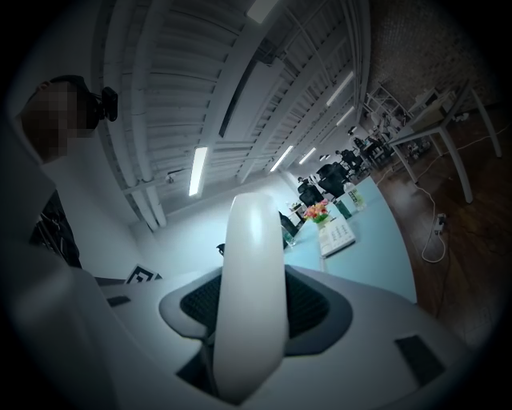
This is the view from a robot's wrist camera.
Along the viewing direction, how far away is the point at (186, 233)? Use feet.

8.7 ft

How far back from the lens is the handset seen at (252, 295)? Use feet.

0.2 ft

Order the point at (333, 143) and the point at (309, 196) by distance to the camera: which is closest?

the point at (309, 196)

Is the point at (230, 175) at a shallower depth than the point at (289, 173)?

yes

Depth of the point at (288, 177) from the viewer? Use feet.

16.4 ft

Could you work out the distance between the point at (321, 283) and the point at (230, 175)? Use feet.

13.7 ft

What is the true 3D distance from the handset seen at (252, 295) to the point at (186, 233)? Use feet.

10.4 ft

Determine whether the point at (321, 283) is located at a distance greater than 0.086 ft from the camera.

yes

